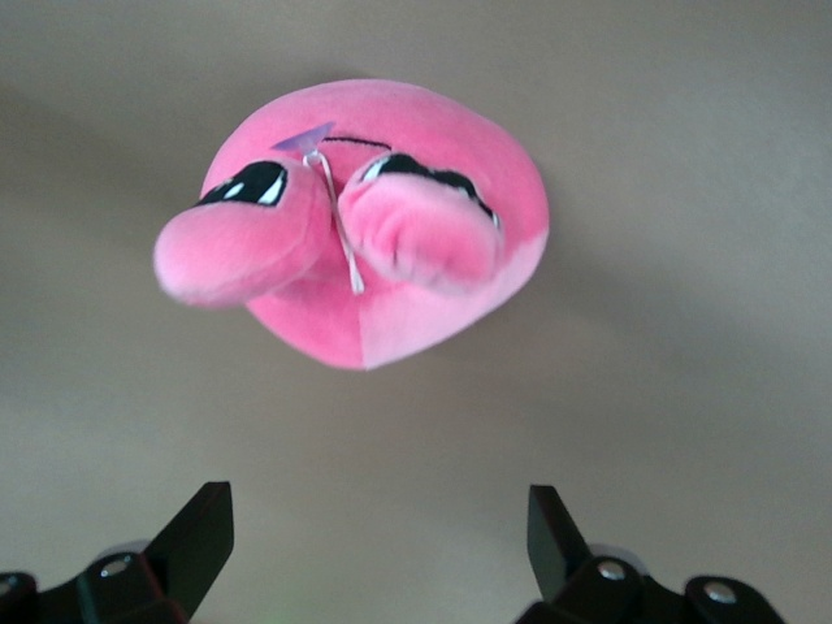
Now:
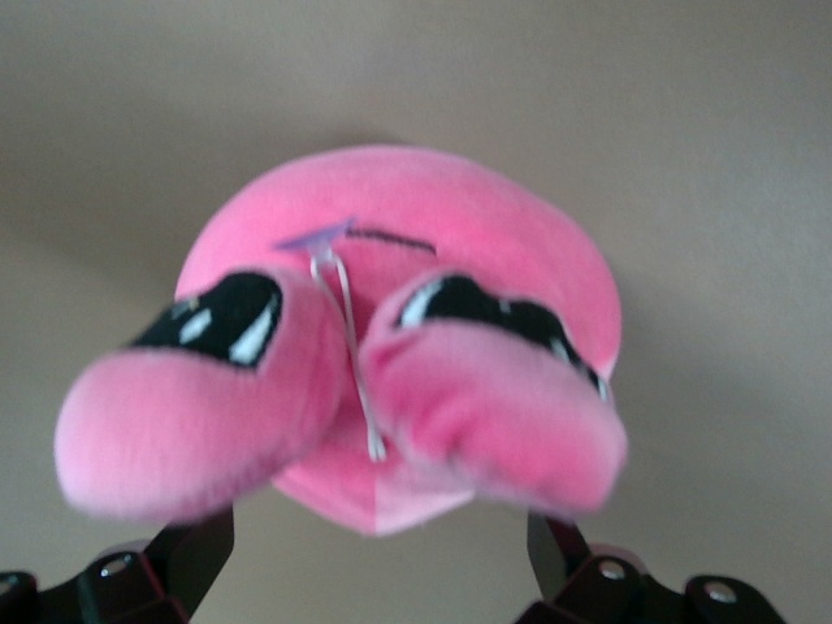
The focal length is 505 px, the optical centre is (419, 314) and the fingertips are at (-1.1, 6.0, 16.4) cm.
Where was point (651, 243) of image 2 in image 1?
[580, 151]
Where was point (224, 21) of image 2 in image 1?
out of view
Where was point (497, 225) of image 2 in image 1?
[438, 130]
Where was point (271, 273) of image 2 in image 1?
[277, 161]
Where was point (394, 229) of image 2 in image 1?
[361, 135]
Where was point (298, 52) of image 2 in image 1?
[277, 4]
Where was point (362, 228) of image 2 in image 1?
[337, 135]
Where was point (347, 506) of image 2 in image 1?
[340, 334]
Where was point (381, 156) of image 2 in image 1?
[350, 85]
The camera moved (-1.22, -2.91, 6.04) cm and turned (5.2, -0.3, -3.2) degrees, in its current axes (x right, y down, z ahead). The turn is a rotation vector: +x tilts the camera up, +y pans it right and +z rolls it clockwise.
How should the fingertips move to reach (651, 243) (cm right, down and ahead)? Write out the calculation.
Match in image 1: (580, 151)
Lens distortion: small
With the camera's turn undone = (580, 151) rotated by (-5.2, 0.3, 3.2) degrees = (586, 209)
Shift in x = 586 − 651 = -65 px
Pixels from centre = 586 − 419 = 167 px
Depth = (focal length × move right − pixels from centre × move ahead) / shift = (505 × (-1.22) − 167 × 6.04) / (-65) = (-616.1 − 1008.68) / (-65) = -1624.78 / (-65) = 25.0 cm
Right of the camera ≈ 11.7 cm
Down from the camera ≈ -3.5 cm
Offset = (right, down, depth) − fingertips = (11.7, -3.5, 25.0) − (-1.1, 6.0, 16.4) = (12.8, -9.5, 8.6) cm
If I closed now, would that point be between the fingertips? no
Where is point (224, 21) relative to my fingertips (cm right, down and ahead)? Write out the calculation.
Match in image 1: out of view, so can't triangulate
Estimated depth ≈ 24.6 cm
Right of the camera ≈ -9.6 cm
Down from the camera ≈ -14.5 cm
Offset = (right, down, depth) − fingertips = (-9.6, -14.5, 24.6) − (-1.1, 6.0, 16.4) = (-8.5, -20.5, 8.2) cm
If I closed now, would that point be between the fingertips? no
